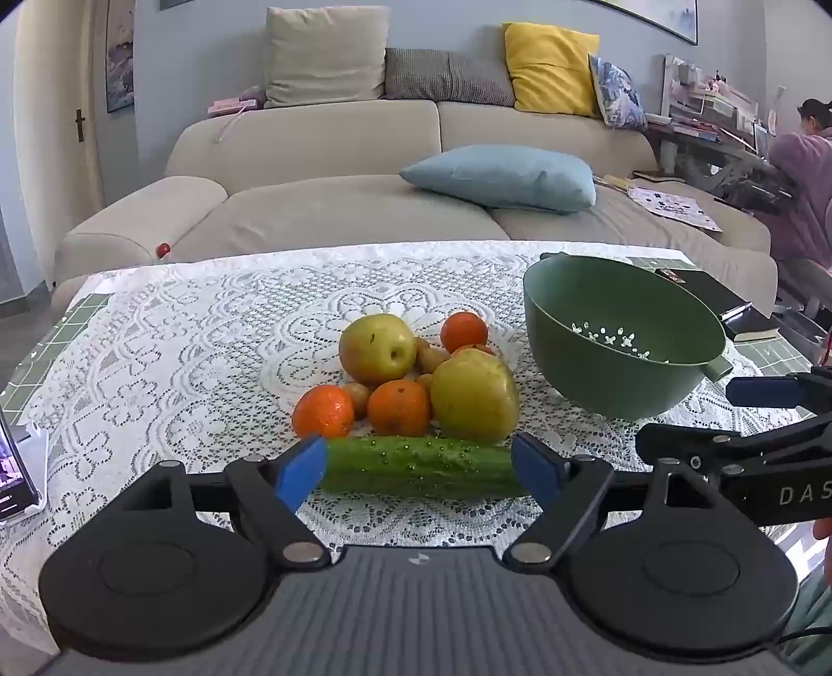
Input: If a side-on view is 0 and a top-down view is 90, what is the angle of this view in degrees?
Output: 34°
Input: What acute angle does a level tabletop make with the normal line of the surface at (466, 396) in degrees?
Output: 37°
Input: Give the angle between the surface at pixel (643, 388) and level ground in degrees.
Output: 78°
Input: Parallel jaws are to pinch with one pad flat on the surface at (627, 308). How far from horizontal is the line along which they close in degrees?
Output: 15°
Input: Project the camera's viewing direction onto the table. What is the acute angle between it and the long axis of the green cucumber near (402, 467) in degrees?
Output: 87°
